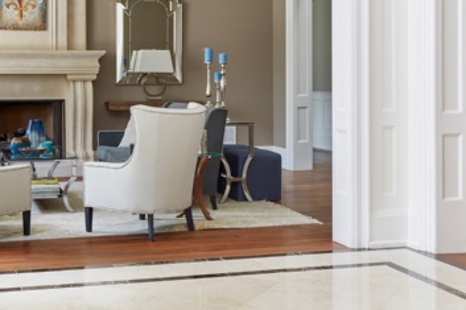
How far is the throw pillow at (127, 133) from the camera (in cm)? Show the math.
Opposite edges: (132, 116), (120, 147)
Physical size: about 30.7 cm
Size in the image = sqrt((132 - 120)^2 + (147 - 116)^2) = 33 px
Focal length: about 840 px
Distance from the camera = focal length * physical size / size in the image = 840 * 30.7 / 33 = 781.5 cm
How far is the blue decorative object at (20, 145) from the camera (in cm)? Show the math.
Opposite edges: (9, 145), (29, 145)
Physical size: about 18.0 cm
Size in the image = 29 - 9 = 20 px
Distance from the camera = focal length * physical size / size in the image = 840 * 18.0 / 20 = 756.0 cm
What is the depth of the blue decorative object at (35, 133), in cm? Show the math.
Opposite edges: (33, 119), (37, 147)
Physical size: about 26.1 cm
Size in the image = sqrt((37 - 33)^2 + (147 - 119)^2) = 28 px
Distance from the camera = focal length * physical size / size in the image = 840 * 26.1 / 28 = 783.0 cm
